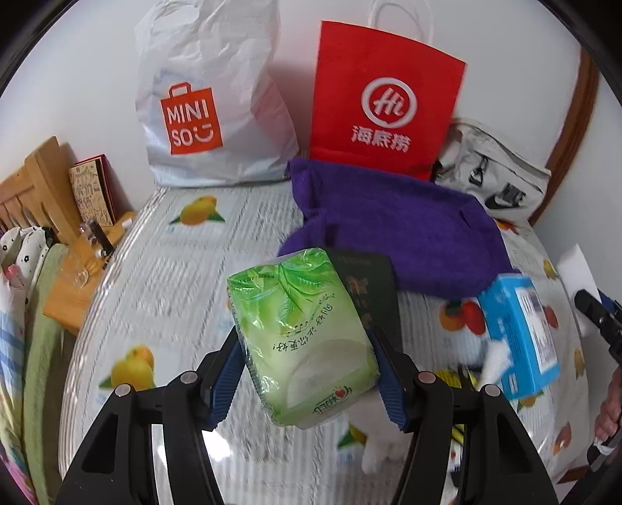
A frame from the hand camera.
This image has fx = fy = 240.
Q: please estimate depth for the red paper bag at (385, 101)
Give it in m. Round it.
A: 0.28
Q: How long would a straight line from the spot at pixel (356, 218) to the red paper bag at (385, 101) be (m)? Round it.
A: 0.19
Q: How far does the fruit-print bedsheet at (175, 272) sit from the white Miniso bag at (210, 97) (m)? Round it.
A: 0.22
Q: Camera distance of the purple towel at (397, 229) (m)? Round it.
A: 0.33
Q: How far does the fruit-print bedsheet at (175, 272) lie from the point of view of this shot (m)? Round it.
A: 0.26
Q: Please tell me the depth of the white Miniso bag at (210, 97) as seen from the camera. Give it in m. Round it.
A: 0.21
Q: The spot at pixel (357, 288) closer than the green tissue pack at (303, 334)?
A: No
